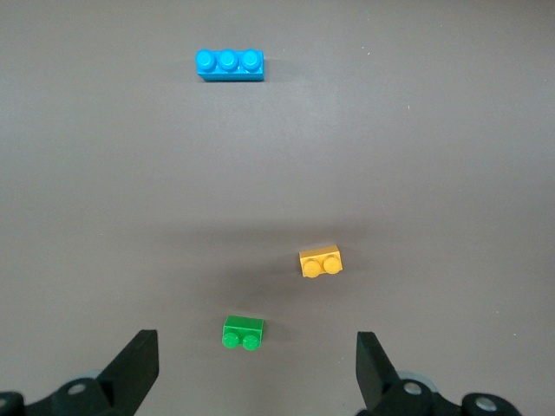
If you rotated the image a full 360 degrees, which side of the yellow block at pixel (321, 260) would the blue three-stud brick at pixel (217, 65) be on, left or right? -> Left
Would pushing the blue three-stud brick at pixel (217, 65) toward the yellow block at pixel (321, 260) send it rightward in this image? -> Yes
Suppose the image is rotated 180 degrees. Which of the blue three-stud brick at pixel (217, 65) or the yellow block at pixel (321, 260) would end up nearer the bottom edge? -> The blue three-stud brick
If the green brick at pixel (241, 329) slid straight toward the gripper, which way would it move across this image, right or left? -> Right
